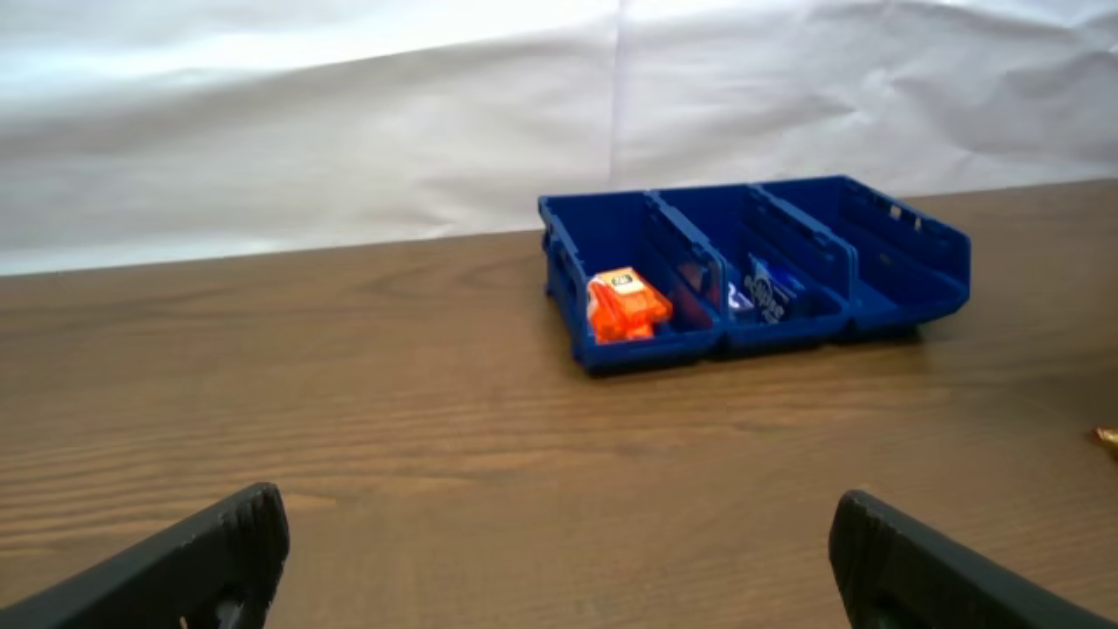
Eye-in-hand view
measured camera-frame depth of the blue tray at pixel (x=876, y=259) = 48.0cm
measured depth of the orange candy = 40.8cm
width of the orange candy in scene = 5.8cm
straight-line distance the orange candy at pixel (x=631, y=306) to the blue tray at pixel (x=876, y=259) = 23.5cm
